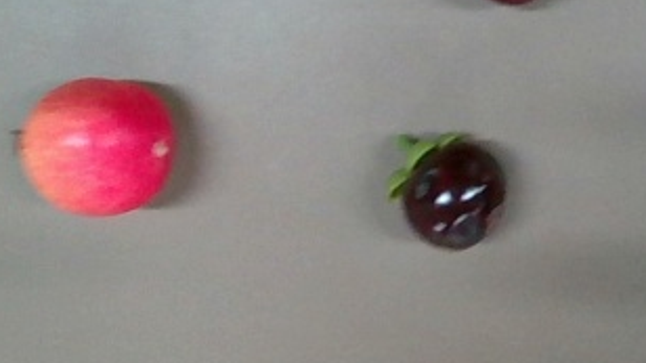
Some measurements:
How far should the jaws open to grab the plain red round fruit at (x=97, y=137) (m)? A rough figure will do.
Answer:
0.08
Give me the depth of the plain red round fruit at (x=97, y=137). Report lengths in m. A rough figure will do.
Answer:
0.42
